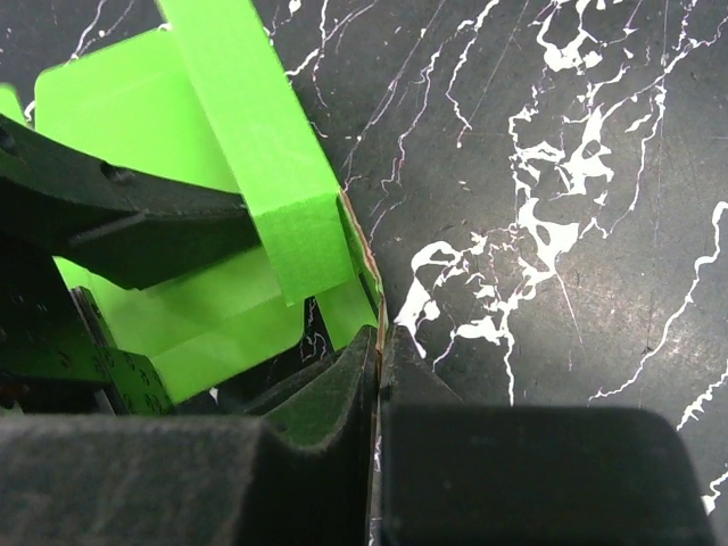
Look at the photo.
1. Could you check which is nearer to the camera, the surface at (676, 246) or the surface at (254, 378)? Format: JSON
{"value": "surface at (676, 246)"}
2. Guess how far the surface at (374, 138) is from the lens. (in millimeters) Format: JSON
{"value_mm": 235}
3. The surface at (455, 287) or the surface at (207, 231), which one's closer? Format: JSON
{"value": "surface at (207, 231)"}
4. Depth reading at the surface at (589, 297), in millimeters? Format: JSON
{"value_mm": 202}
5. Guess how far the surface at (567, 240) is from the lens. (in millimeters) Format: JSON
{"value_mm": 207}
